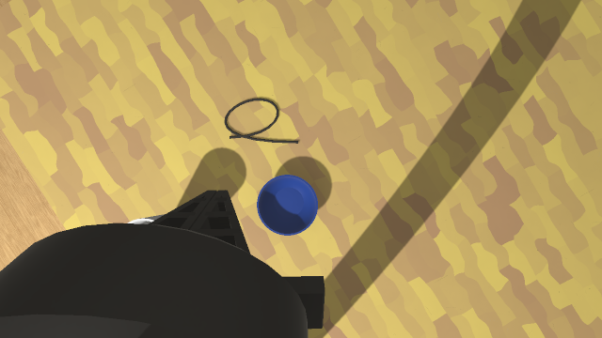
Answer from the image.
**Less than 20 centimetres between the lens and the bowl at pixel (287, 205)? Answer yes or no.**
No

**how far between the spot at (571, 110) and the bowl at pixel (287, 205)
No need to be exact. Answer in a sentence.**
They're about 51 centimetres apart.

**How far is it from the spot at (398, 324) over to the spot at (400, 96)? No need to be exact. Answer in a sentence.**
They're about 40 centimetres apart.

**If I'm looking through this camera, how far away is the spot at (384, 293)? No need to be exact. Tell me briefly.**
Somewhere near 45 centimetres.

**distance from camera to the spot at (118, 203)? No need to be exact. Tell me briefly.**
Roughly 46 centimetres.

